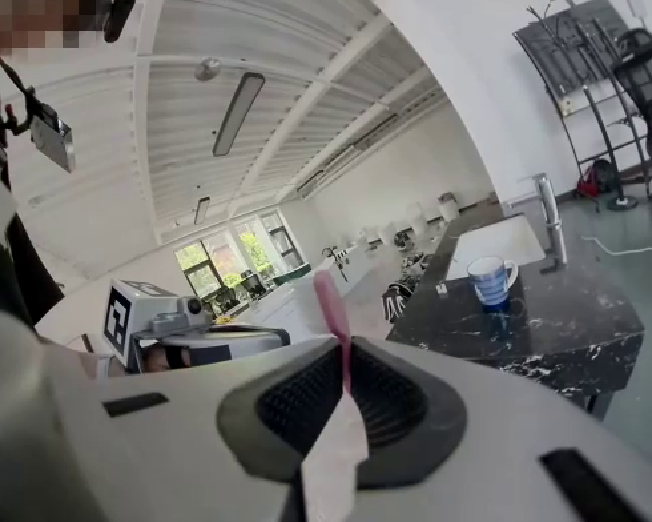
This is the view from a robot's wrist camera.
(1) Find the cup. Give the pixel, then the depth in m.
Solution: (492, 280), 0.31 metres
